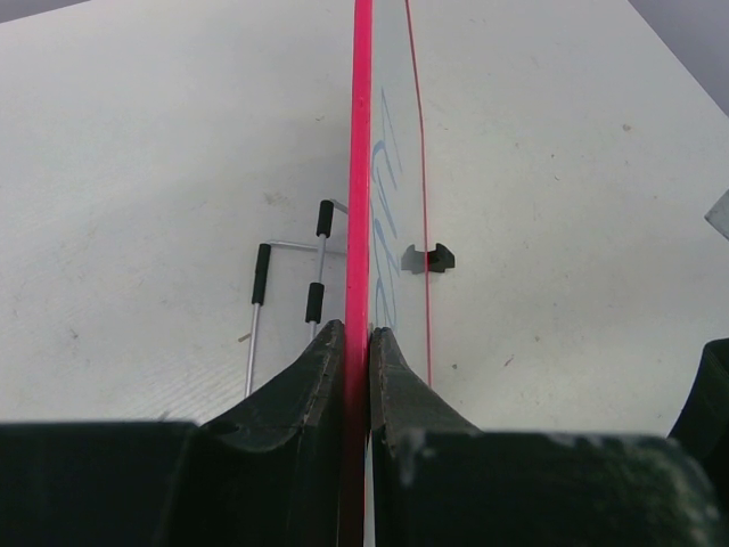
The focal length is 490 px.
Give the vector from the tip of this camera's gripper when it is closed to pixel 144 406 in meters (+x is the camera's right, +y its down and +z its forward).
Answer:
(-0.164, 0.081, 0.221)

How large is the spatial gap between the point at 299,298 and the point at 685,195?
19.59 inches

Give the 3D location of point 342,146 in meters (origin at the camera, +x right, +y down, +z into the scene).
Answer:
(-0.022, -0.126, 0.491)

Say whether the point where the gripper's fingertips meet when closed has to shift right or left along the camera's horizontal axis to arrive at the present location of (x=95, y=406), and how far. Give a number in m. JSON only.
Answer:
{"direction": "left", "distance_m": 0.196}

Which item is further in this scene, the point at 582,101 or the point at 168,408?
the point at 582,101

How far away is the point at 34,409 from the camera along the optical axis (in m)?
0.352

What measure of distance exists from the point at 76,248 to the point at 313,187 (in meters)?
0.205

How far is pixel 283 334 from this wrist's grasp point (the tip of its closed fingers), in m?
0.275

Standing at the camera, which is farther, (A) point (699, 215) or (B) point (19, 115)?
(A) point (699, 215)

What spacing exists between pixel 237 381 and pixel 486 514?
38.6cm

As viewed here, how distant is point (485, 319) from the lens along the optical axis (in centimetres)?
46.8

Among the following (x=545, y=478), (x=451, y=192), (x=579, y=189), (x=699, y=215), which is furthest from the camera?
(x=699, y=215)

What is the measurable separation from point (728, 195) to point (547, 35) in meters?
0.599

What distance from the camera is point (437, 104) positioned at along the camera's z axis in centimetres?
54.3

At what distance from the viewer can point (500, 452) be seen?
32 millimetres

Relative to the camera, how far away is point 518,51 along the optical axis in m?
0.604

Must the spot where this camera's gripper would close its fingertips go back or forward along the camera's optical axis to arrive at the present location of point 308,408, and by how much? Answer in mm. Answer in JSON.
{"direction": "back", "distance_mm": 66}

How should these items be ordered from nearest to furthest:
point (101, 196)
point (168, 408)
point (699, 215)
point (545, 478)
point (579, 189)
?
point (545, 478) < point (168, 408) < point (101, 196) < point (579, 189) < point (699, 215)

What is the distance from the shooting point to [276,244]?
0.438 metres

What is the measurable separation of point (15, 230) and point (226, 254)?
6.31 inches

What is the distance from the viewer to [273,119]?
0.482 m

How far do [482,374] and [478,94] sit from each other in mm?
320

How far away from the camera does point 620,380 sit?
48.4 cm

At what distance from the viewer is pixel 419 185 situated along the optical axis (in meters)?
0.500

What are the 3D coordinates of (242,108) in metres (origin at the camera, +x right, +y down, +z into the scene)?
(-0.117, -0.158, 0.477)

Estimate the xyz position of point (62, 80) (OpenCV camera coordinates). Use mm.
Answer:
(-268, -171, 441)

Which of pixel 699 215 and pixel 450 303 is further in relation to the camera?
pixel 699 215
